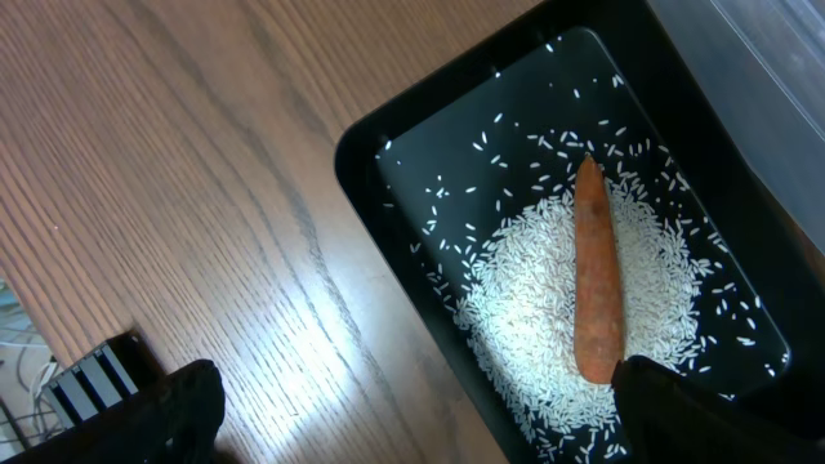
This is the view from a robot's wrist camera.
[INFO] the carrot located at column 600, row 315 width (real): 2.3 cm.
